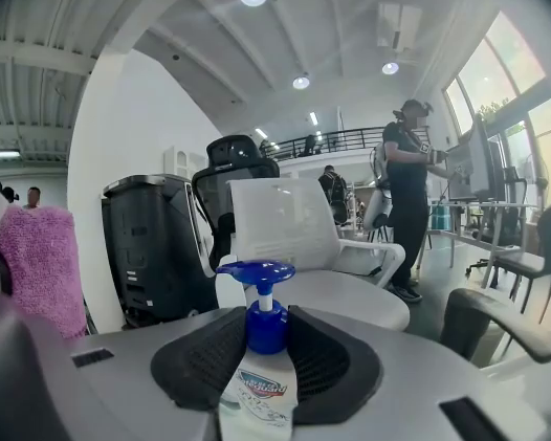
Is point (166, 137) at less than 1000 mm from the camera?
No
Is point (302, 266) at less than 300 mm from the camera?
No
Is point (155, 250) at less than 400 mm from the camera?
No
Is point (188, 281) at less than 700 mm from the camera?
No
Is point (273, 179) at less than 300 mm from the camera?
No
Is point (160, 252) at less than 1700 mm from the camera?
Yes
